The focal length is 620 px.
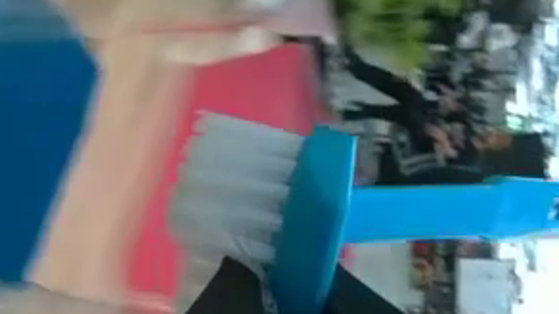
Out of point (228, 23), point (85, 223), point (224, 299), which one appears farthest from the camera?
point (228, 23)

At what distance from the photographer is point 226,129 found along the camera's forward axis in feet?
0.403

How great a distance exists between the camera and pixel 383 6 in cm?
44.0

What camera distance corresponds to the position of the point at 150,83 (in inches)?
13.31

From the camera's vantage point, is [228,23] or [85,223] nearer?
[85,223]

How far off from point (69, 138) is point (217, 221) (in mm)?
183

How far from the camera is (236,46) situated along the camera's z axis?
0.441m

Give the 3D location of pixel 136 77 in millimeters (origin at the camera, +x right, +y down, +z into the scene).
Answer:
(-76, -42, 325)

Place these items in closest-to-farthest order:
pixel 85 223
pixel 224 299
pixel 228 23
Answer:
pixel 224 299 → pixel 85 223 → pixel 228 23

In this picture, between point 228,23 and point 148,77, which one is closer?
point 148,77

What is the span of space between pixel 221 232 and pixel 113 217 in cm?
21.1

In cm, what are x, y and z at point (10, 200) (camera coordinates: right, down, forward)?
(-10.4, 1.7, 23.1)

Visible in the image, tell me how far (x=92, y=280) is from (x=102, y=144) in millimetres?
66

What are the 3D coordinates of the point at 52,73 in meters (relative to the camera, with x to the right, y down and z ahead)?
(-0.097, -0.036, 0.258)

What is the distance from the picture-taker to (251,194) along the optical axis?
0.106 m

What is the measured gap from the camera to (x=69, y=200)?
0.269 meters

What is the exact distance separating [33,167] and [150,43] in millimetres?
120

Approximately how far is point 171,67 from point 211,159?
0.257 meters

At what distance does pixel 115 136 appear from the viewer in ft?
1.003

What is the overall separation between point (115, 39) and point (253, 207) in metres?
0.228

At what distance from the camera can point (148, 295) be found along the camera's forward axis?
32.9 centimetres

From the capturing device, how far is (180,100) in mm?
372
